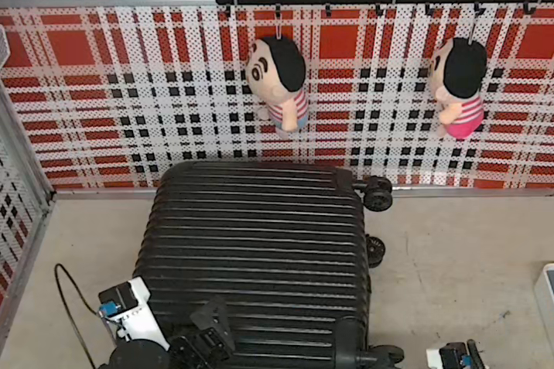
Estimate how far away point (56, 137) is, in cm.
116.2
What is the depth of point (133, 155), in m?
1.230
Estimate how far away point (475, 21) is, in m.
0.986
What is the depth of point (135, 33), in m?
0.993
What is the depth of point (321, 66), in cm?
105.9
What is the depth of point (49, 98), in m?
1.096
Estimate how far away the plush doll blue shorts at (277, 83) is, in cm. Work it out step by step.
Physical span: about 10.5 cm
Edge pixels: (247, 83), (307, 83)
Apparent span = 307 - 247 = 60 px
Focal length: about 570 px
Distance from the camera = focal length * physical span / apparent span = 570 * 10.5 / 60 = 99.8 cm
